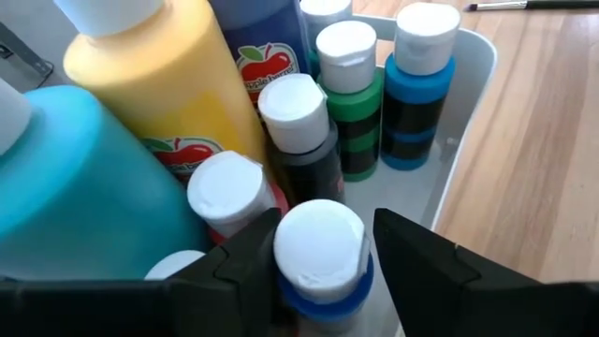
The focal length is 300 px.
Would you say the small blue bottle located at (x=319, y=251) is behind the white bin located at (x=468, y=83), depth-wise, from the camera's view?
1) No
2) Yes

1) No

Guess how far the surface at (x=584, y=169) is from the lens.
1) 37 cm
2) 10 cm
3) 19 cm

3) 19 cm

Could you check which is nearer to the camera, the surface at (x=327, y=36) or the surface at (x=212, y=74)?
1) the surface at (x=327, y=36)
2) the surface at (x=212, y=74)

2) the surface at (x=212, y=74)

The small blue bottle located at (x=319, y=251) to the white bin located at (x=468, y=83), how far?
1) 13 cm
2) 7 cm

1) 13 cm

Farther one, the surface at (x=359, y=38) or the surface at (x=176, y=61)?
1) the surface at (x=176, y=61)
2) the surface at (x=359, y=38)

2) the surface at (x=359, y=38)

distance from the surface at (x=359, y=38) to the surface at (x=212, y=74)?
1) 7 cm
2) 4 cm
3) 2 cm
4) 13 cm

1) 7 cm

how about the surface at (x=326, y=18), is it farther than 29 cm from the camera
1) Yes
2) No

2) No

Guess how far the surface at (x=85, y=277) is from the lens.
1) 15 cm
2) 8 cm

2) 8 cm

